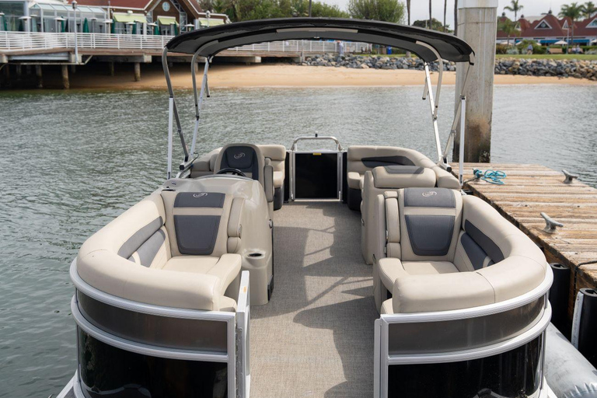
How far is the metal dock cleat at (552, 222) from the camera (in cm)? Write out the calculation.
Endpoints: (540, 213), (562, 227)
Actual size ≈ 22.8 cm
Apparent size = √((562 - 540)² + (227 - 213)²) = 26 px
Focal length ≈ 640 px
Distance from the camera = focal length · actual size / apparent size = 640 · 22.8 / 26 = 561.2 cm
